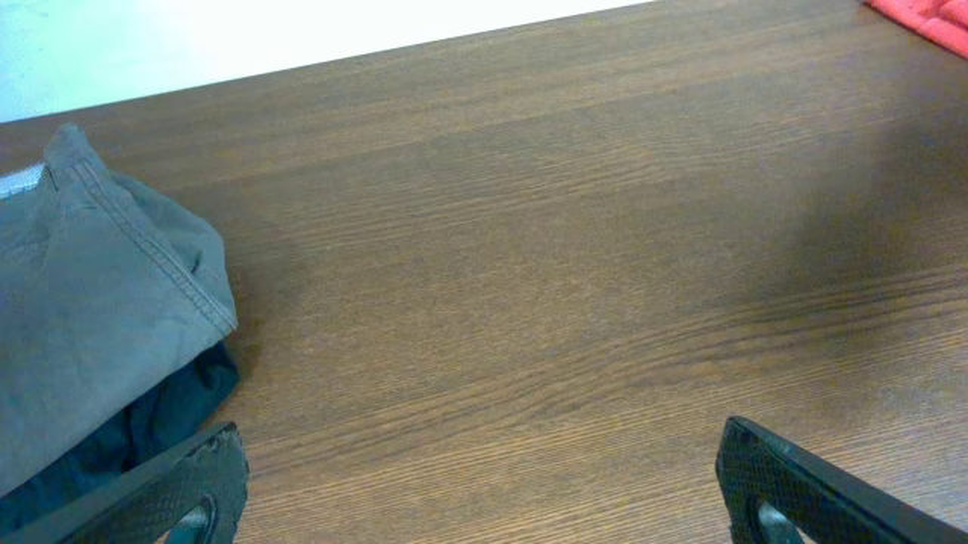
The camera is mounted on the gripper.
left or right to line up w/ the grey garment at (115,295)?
For the grey garment at (115,295), it's left.

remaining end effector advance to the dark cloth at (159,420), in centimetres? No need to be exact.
About 16 centimetres, forward only.

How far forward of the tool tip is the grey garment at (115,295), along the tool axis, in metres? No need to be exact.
That'd be 0.19 metres.

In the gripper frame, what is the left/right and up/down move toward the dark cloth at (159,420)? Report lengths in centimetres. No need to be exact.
The in-plane displacement from the gripper axis to the dark cloth at (159,420) amounts to 20 centimetres to the left and 15 centimetres down.

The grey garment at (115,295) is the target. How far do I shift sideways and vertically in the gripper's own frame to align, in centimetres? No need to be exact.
It's 23 centimetres to the left and 7 centimetres down in the gripper's frame.

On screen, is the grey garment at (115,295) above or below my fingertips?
The grey garment at (115,295) appears above the fingertips in the 2D image.

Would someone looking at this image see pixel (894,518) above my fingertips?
No.

